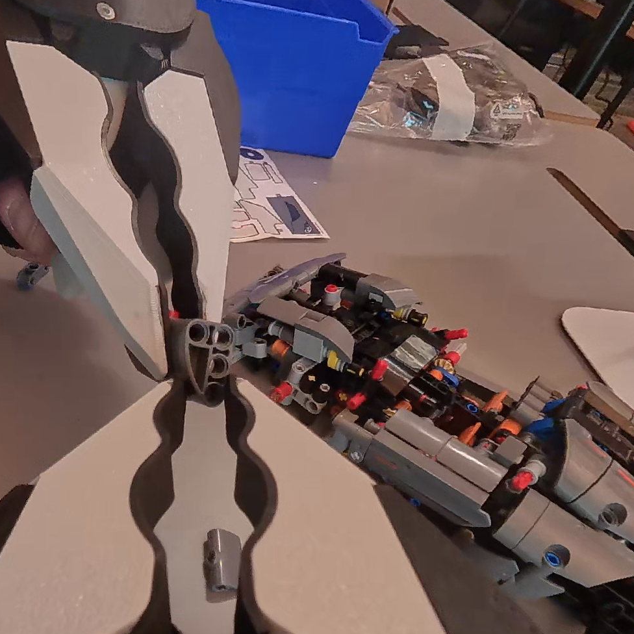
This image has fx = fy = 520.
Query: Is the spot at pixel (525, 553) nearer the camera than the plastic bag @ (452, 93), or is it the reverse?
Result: The spot at pixel (525, 553)
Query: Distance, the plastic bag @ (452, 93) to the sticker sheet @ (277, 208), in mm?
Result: Around 267 millimetres
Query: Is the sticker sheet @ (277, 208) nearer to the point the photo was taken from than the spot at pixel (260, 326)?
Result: Nope
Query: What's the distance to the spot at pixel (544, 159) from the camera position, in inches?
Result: Around 27.4 inches
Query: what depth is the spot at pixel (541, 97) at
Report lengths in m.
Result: Around 0.870 metres
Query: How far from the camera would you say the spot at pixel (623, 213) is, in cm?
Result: Around 63.0 centimetres
